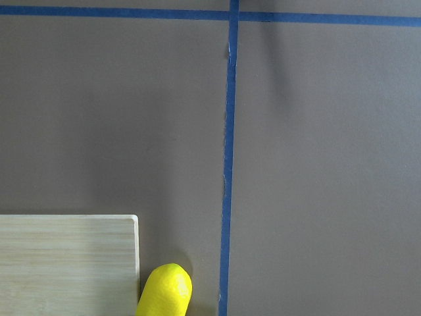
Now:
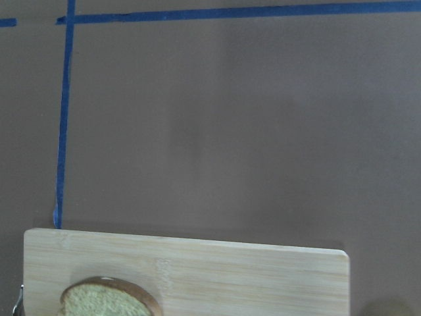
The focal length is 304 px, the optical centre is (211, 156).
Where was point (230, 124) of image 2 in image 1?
[40, 114]
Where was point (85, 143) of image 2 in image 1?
out of view
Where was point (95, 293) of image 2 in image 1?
out of view
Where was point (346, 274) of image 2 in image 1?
[133, 233]
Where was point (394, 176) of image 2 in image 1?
[170, 155]
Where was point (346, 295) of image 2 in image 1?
[134, 250]
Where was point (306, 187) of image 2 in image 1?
[105, 166]
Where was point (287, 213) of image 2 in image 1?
[90, 188]
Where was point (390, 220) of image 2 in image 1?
[168, 189]
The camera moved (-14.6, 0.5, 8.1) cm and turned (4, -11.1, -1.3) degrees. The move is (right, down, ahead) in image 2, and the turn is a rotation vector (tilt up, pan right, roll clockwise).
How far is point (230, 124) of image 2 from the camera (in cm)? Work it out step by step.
Same point in image 1: (40, 114)
Lens distortion: small
With the camera's turn undone = (40, 114) rotated by (-4, 11.1, 1.3) degrees = (112, 135)
Parallax in x = 112 - 230 = -118 px
Pixels from centre = 112 - 211 = -99 px
Depth = (focal length × move right - pixels from centre × move ahead) / parallax = (304 × (-14.6) - (-99) × 8.1) / (-118) = (-4438.4 - (-801.9)) / (-118) = -3636.5 / (-118) = 30.8 cm
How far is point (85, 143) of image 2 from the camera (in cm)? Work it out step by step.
Same point in image 1: out of view, so can't triangulate
Estimated depth ≈ 34.1 cm
